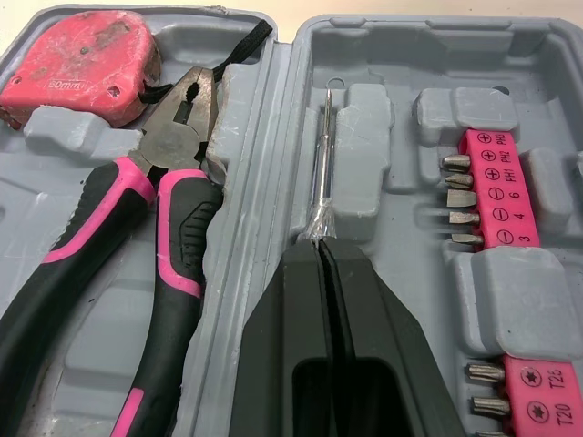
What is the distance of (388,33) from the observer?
6.15 inches

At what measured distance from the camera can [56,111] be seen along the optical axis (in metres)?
0.143

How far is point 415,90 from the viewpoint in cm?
15.7

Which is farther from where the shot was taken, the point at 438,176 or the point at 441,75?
the point at 441,75

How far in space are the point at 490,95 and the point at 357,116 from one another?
0.166 feet

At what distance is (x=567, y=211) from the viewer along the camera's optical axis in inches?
4.45

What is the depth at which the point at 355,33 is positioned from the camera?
157 millimetres

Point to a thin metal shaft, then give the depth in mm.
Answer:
[321,154], 130 mm

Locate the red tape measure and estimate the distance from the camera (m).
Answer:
(76, 65), 0.151 m

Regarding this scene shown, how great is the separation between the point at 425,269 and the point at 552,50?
0.380 feet

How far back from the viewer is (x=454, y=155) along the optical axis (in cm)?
12.5

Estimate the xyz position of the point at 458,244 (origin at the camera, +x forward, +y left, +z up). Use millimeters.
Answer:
(114, -53, -8)

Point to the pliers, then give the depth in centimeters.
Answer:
[173,172], 12.3 centimeters

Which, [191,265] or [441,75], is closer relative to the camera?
[191,265]

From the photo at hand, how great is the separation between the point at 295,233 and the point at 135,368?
6.1 cm

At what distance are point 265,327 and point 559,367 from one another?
3.12 inches

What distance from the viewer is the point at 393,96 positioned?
0.157 meters

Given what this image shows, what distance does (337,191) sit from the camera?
12.0 cm

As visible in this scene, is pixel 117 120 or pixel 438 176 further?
pixel 117 120

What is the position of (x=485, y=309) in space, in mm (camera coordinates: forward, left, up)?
(98, -53, -25)
